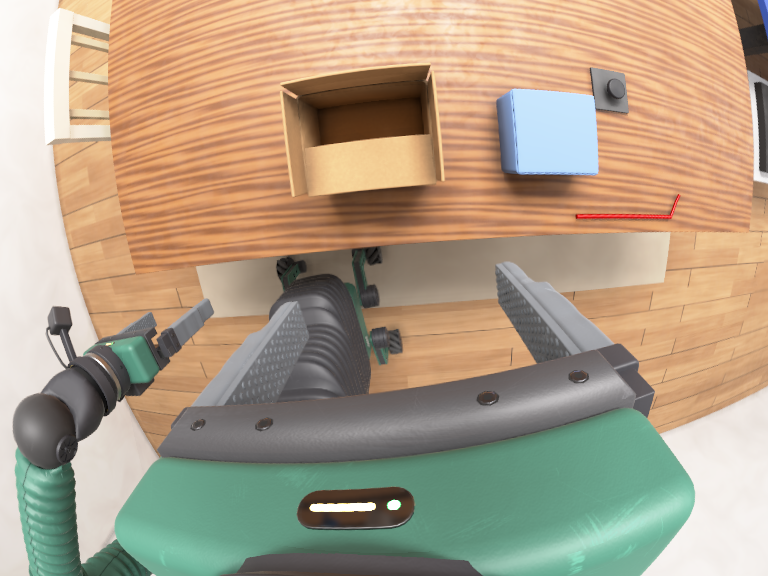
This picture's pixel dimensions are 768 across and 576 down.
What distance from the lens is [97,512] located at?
4.539 ft

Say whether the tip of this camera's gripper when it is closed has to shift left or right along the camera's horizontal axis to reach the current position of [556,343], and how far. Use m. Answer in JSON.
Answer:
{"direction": "right", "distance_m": 0.047}

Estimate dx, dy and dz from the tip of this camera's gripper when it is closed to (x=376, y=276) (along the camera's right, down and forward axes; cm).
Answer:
(-4.3, -6.1, 137.4)

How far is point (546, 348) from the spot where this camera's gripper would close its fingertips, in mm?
93

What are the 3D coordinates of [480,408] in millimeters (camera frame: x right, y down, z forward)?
(19, 24, 62)

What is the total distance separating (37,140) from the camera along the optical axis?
119.0 centimetres

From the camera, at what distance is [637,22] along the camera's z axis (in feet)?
1.549

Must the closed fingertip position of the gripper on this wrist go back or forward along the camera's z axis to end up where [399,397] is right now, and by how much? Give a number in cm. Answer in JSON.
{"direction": "back", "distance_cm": 11.3}

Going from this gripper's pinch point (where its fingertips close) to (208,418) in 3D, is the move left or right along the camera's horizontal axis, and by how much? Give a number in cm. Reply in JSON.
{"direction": "left", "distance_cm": 5.4}

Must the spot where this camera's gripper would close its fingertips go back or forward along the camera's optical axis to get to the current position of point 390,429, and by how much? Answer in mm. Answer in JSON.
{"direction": "back", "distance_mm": 123}

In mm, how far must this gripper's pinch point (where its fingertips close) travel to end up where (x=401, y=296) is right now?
1405

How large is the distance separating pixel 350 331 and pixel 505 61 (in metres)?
0.893

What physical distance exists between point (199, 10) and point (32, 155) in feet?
6.302

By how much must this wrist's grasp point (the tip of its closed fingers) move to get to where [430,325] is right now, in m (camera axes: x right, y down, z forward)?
(0.221, 0.176, 1.455)

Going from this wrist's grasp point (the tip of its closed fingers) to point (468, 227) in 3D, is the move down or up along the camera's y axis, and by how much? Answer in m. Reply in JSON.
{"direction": "up", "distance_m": 0.136}

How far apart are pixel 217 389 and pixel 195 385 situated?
7.203 ft

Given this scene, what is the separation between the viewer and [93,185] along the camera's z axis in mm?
1437

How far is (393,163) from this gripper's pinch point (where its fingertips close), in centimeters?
39.8

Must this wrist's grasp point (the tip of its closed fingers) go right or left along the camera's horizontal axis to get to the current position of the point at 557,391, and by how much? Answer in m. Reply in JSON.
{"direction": "right", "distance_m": 0.027}

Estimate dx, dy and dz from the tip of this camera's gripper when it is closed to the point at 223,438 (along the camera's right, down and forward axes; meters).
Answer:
(-0.045, 0.027, -0.118)
